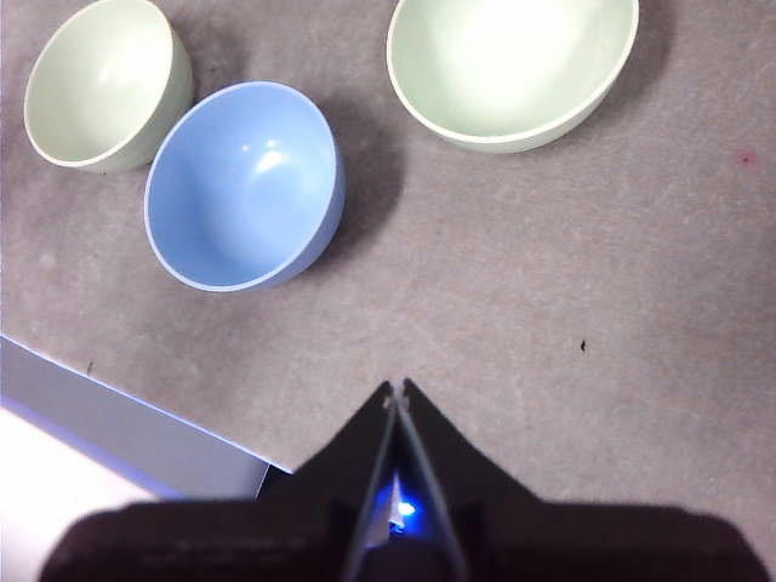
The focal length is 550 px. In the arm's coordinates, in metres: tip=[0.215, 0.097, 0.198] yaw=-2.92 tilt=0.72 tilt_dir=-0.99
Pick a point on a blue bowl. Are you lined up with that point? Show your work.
Blue bowl: at (243, 184)
Spot straight below the gripper: (493, 432)
Gap right in the picture ≈ -0.171 m
Gap up in the picture ≈ 0.172 m
Picture right, in the arm's axes = (cos(yaw), sin(yaw)) = (cos(-2.92), sin(-2.92)) = (-0.976, -0.220)
Picture up, in the arm's axes = (-sin(yaw), cos(yaw)) = (0.220, -0.976)
Move = gap right × picture right + gap up × picture up = -0.171 × (-0.976, -0.220) + 0.172 × (0.220, -0.976) = (0.205, -0.130) m
New position = tip + move = (0.215, 0.097) + (0.205, -0.130) = (0.420, -0.033) m
Length of the move = √(0.205² + (-0.130)²) = 0.243 m
Lined up (within 0.02 m)? 0.243 ≥ 0.02, so no
